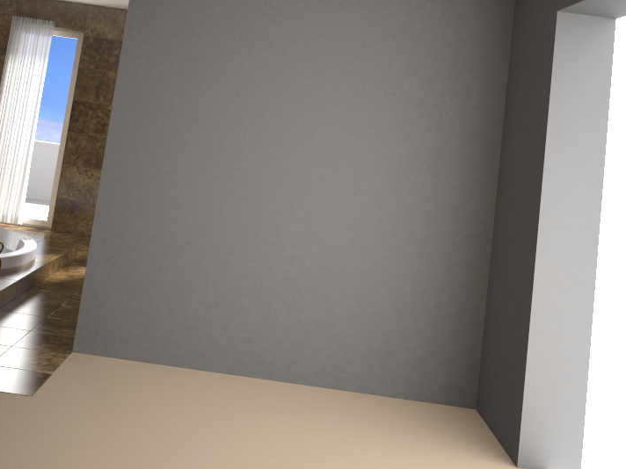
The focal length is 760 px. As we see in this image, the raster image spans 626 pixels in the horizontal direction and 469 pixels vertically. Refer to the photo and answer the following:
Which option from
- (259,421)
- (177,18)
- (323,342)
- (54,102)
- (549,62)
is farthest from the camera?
(54,102)

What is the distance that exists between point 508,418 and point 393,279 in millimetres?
927

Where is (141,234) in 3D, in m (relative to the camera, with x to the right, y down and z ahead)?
(-1.01, 0.00, 4.57)

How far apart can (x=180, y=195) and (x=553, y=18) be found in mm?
2314

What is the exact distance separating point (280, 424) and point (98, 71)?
529cm

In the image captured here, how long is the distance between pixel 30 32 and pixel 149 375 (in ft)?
16.7

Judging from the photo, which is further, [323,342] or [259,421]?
[323,342]

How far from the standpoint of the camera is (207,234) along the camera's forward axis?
4588 mm

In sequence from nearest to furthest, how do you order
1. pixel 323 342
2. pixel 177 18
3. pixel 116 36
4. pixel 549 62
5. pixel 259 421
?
1. pixel 549 62
2. pixel 259 421
3. pixel 177 18
4. pixel 323 342
5. pixel 116 36

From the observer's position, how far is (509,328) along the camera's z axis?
427cm

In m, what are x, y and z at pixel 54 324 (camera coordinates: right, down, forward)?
(-1.65, 0.56, 5.11)

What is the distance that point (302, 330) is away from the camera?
4.69 m

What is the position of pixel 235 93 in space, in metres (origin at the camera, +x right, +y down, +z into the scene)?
(-0.46, -0.82, 4.48)

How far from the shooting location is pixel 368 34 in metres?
4.47

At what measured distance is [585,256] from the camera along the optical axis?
3937 millimetres

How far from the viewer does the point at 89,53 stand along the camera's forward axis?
319 inches

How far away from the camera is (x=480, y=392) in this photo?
15.5 ft

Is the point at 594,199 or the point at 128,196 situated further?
the point at 128,196

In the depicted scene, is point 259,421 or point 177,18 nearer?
point 259,421

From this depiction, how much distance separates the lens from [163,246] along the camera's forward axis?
4585mm

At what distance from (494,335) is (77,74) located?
555 centimetres

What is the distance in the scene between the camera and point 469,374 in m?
4.76

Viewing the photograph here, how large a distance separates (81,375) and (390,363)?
1724 millimetres
